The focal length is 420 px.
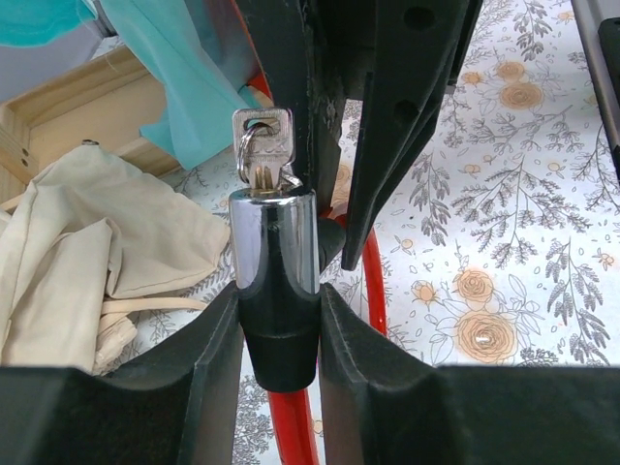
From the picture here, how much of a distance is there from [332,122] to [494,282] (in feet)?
0.74

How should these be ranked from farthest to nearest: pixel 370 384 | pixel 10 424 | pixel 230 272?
1. pixel 230 272
2. pixel 370 384
3. pixel 10 424

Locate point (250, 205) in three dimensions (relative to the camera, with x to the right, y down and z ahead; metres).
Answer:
(-0.016, -0.007, 0.109)

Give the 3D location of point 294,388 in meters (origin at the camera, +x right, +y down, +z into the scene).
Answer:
(-0.005, 0.047, 0.124)

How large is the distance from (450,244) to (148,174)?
312mm

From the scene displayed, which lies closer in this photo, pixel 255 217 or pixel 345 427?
pixel 345 427

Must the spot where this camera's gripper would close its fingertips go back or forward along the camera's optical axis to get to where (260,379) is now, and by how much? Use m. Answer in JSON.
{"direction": "back", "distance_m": 0.024}

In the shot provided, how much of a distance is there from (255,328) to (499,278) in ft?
0.89

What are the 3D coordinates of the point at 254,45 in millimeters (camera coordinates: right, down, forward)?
(-18, -59, 131)

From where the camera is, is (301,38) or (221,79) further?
(221,79)

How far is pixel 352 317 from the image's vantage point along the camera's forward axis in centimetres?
10.9

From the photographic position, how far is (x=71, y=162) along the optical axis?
0.42 m

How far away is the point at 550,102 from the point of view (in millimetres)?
419

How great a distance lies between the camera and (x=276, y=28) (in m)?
0.12

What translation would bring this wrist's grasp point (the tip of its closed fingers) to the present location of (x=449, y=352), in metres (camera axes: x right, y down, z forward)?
(0.112, 0.068, 0.163)

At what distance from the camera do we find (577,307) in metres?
0.31

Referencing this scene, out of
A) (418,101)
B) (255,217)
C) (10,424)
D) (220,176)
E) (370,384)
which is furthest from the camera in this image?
(220,176)

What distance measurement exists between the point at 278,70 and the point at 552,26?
1.553 ft

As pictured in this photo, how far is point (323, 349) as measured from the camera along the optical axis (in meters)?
0.12

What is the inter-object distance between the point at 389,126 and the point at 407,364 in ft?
0.28

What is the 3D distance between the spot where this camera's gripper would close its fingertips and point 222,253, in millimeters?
268

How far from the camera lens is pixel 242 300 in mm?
120

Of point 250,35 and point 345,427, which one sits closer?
point 345,427

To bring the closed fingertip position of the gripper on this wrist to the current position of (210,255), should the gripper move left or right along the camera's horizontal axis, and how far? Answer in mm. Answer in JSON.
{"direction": "left", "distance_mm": 87}

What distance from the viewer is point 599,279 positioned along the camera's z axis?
31.8 cm

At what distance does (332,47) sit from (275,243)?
0.279ft

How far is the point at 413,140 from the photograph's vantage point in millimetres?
175
